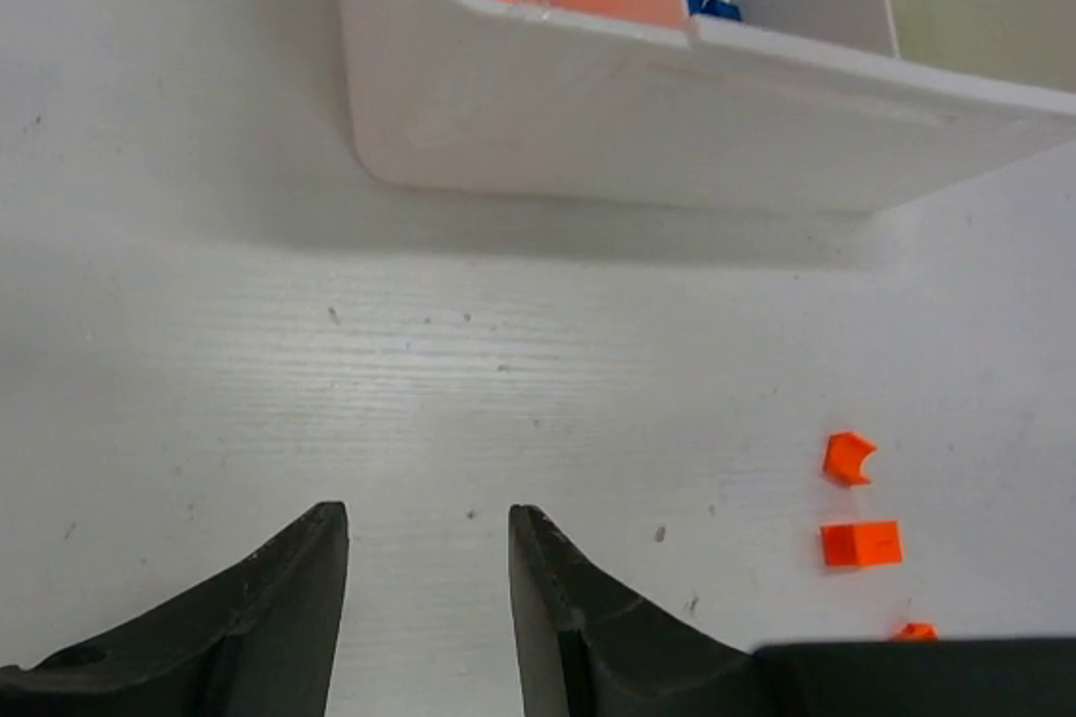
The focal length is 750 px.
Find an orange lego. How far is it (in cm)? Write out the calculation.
Position in the image: (852, 543)
Edge pixels: (824, 548), (900, 542)
Span in the image = √((900 − 824)² + (548 − 542)²) = 76 px
Real span ≈ 2.8 cm
Depth = focal length × real span ÷ span in the image = 750 × 2.8 ÷ 76 = 27.6 cm
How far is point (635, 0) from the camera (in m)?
0.22
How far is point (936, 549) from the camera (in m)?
0.31
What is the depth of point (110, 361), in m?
0.20
